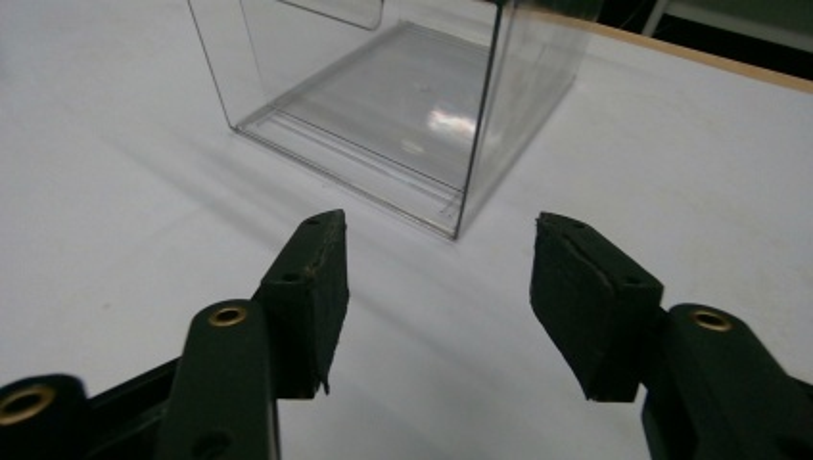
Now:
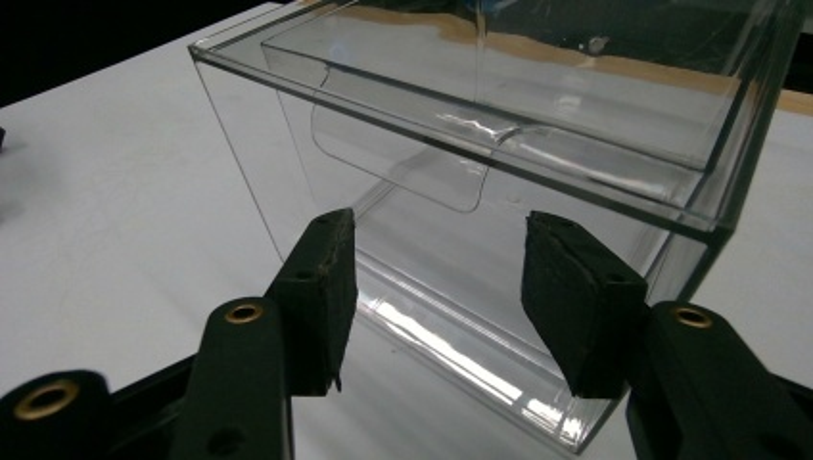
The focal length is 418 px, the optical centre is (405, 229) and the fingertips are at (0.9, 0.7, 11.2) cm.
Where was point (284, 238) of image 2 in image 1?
[234, 106]
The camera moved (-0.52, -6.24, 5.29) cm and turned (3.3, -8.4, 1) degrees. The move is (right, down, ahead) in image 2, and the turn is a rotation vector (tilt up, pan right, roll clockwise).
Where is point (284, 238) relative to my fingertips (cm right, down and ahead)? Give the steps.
Same point in image 1: (234, 106)
Lens distortion: small
Corrected for the turn = (234, 106) rotated by (-3.3, 8.4, -1) degrees = (302, 139)
Shift in y = 139 - 238 = -99 px
Pixels from centre = 139 - 229 = -90 px
Depth = (focal length * move down - pixels from centre * move ahead) / shift = (418 * (-6.24) - (-90) * 5.29) / (-99) = (-2608.32 - (-476.1)) / (-99) = -2132.22 / (-99) = 21.5 cm
Right of the camera = (x - centre x) * depth / focal length = (284 - 405) * 21.5 / 418 = -6.2 cm
Down from the camera = (y - centre y) * depth / focal length = (238 - 229) * 21.5 / 418 = 0.5 cm
Offset = (right, down, depth) - fingertips = (-6.2, 0.5, 21.5) - (0.9, 0.7, 11.2) = (-7.1, -0.2, 10.3) cm
Between the fingers? no
